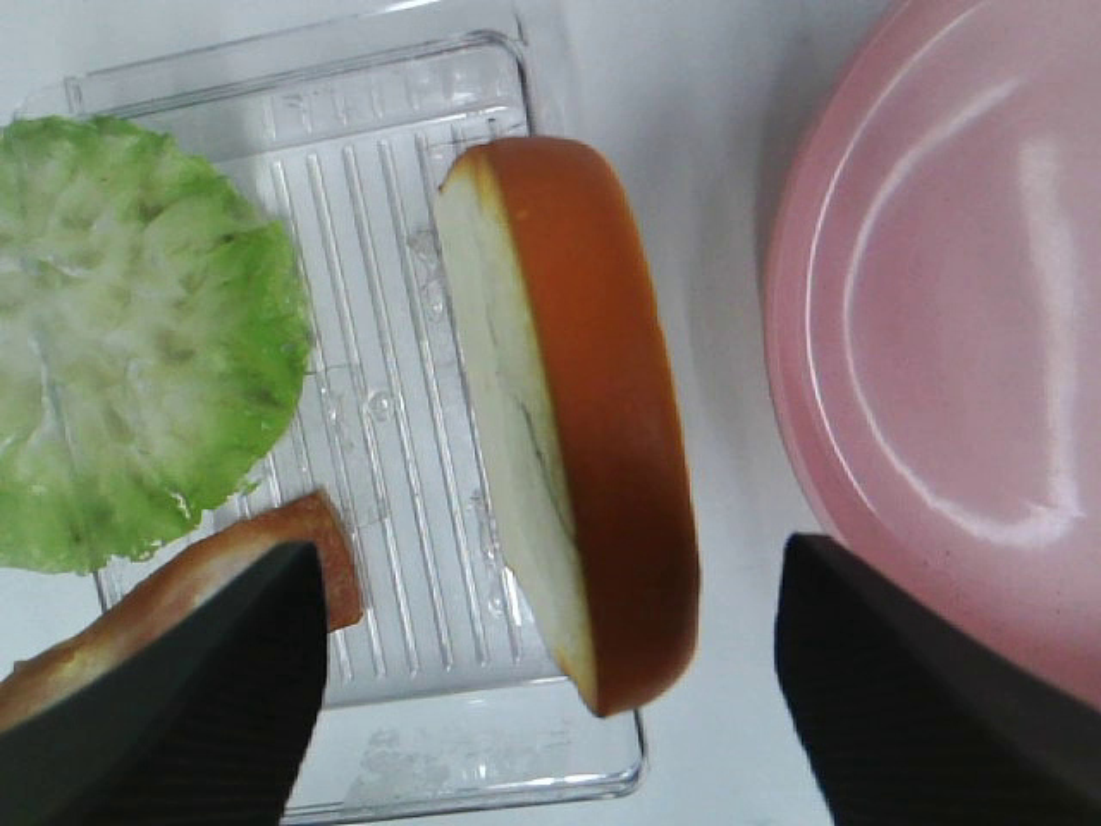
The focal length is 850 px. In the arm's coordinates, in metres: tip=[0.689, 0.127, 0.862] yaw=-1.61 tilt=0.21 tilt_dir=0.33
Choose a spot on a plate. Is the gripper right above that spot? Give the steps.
Plate: pixel (934, 284)
Spot straight below the gripper: (549, 579)
Error right in the picture ~ 0.098 m
Error up in the picture ~ 0.039 m
Picture right, in the arm's axes = (cos(yaw), sin(yaw)) = (cos(-1.61), sin(-1.61)) = (-0.039, -0.999)
Picture up, in the arm's axes = (-sin(yaw), cos(yaw)) = (0.999, -0.039)
Move = error right * picture right + error up * picture up = 0.098 * (-0.039, -0.999) + 0.039 * (0.999, -0.039) = (0.035, -0.099) m
Target = tip + move = (0.689, 0.127) + (0.035, -0.099) = (0.724, 0.028) m
Length of the move = sqrt(0.035**2 + (-0.099)**2) = 0.105 m
Lined up (within 0.02 m)? 0.105 >= 0.02, so no
